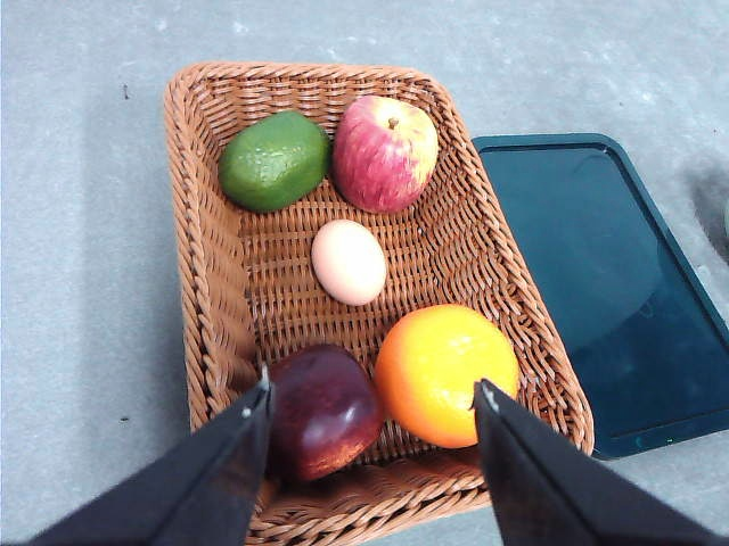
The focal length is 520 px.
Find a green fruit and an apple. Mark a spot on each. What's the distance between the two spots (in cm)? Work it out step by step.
Green fruit: at (275, 162), depth ≈ 31.8 cm
Apple: at (385, 139), depth ≈ 32.2 cm
Offset across the image ≈ 7.0 cm
Depth offset = 32.2 − 31.8 = 0.4 cm
Total distance = √(offset across the image² + depth offset²) = √(7.0² + 0.4²) = 7.0 cm
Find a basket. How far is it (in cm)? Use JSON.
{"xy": [256, 306], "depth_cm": 32.3}
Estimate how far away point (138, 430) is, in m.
0.283
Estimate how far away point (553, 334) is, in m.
0.298
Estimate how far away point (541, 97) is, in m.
0.515
